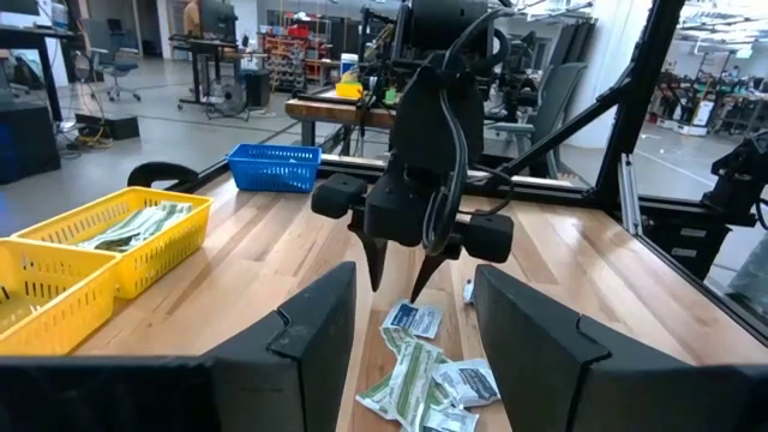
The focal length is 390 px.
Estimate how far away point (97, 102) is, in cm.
361.1
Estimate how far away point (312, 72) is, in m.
4.026
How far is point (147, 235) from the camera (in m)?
0.414
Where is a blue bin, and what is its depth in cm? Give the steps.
Pixel: (270, 167)
Edge pixels: (229, 166), (315, 169)
Span in pixels = √((315 − 229)² + (169 − 166)²) = 86 px
Physical span ≈ 14.2 cm
Depth = focal length × physical span ÷ span in pixels = 390 × 14.2 ÷ 86 = 64.4 cm
